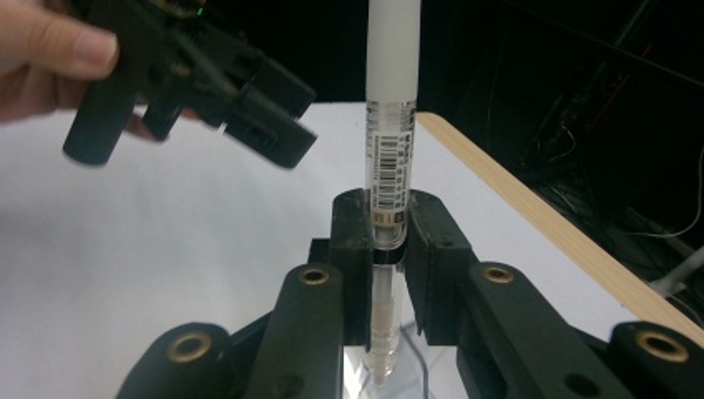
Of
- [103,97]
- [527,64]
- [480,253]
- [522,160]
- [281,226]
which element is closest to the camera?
[103,97]

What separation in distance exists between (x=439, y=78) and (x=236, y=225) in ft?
4.20

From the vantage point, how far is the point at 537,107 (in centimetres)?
139.1

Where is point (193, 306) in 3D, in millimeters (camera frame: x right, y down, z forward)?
(-105, 72, 240)

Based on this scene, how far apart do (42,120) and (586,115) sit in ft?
6.58

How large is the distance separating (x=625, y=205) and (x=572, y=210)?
22.0 centimetres

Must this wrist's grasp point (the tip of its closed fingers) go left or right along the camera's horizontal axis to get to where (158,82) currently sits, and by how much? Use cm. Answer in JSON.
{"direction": "left", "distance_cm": 9.3}

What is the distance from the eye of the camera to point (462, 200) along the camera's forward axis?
0.41 meters

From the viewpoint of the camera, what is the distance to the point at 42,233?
255 mm

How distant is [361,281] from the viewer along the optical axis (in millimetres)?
75

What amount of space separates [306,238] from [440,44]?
1.21 meters

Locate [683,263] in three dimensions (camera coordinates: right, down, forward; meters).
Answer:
(1.156, 0.225, 1.249)

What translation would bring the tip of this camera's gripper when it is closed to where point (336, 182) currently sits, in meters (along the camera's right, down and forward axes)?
(-0.025, -0.024, 0.272)

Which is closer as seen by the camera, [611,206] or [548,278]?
[548,278]

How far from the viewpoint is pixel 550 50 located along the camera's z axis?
129.7 centimetres

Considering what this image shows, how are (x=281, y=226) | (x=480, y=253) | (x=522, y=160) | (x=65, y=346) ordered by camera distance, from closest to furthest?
(x=65, y=346) < (x=281, y=226) < (x=480, y=253) < (x=522, y=160)

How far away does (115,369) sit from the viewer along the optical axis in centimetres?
20.0

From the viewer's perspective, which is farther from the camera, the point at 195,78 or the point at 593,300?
the point at 593,300

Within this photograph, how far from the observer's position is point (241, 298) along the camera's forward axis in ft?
0.83

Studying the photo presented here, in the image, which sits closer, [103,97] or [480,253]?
[103,97]

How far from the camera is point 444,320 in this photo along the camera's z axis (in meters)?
0.07

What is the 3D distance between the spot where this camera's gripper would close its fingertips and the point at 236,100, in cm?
8.7

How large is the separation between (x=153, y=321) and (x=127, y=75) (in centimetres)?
14.9

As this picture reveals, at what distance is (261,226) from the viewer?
0.31 m

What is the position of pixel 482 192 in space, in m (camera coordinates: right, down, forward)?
(0.156, -0.008, 0.429)

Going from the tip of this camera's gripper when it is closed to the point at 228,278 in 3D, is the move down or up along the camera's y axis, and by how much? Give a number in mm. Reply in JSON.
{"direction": "down", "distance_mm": 51}
